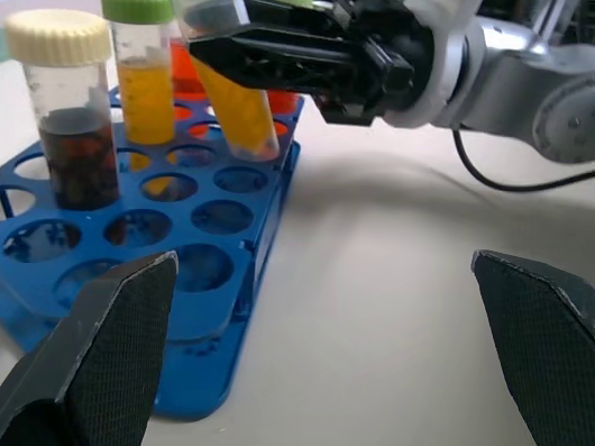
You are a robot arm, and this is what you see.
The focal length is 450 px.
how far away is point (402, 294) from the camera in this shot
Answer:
24 centimeters
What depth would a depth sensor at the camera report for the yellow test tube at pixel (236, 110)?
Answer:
24 centimeters
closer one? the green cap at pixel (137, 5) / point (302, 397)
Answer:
point (302, 397)
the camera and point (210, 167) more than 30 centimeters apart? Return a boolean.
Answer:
false
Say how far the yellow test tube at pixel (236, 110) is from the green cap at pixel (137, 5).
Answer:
7 centimeters
